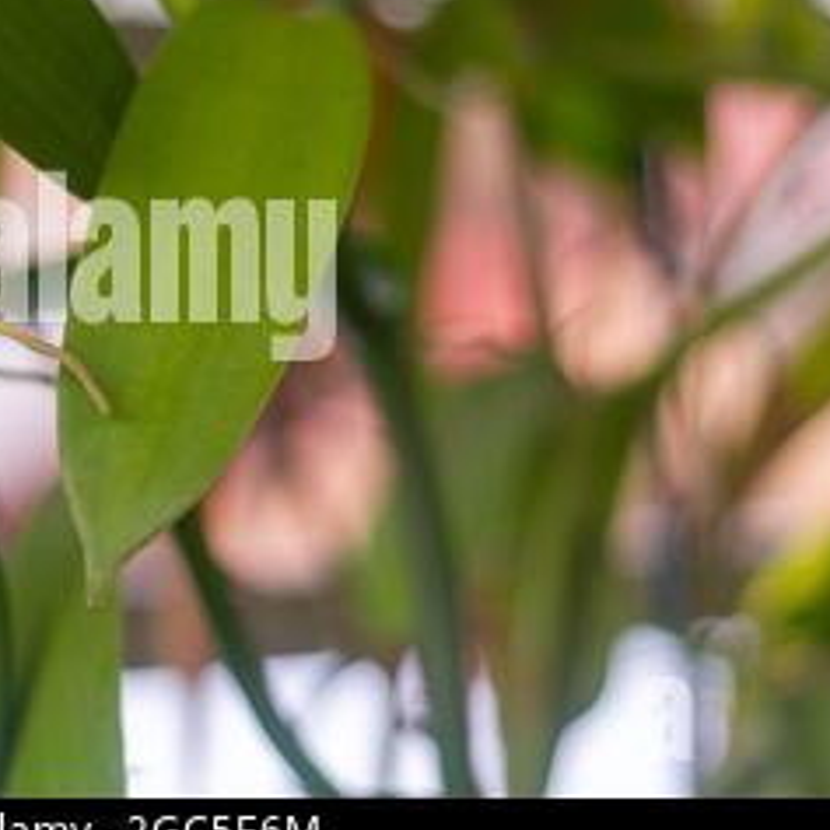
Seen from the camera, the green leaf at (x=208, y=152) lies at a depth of 659 mm.
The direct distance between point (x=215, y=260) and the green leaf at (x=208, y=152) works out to 26 mm.
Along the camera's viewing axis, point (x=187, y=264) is 647 mm out.
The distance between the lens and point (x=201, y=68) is 678 mm.
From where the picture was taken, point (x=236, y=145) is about 661 mm away.
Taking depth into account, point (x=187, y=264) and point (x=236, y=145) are 28 mm apart.
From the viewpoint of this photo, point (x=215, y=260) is 643 mm away.
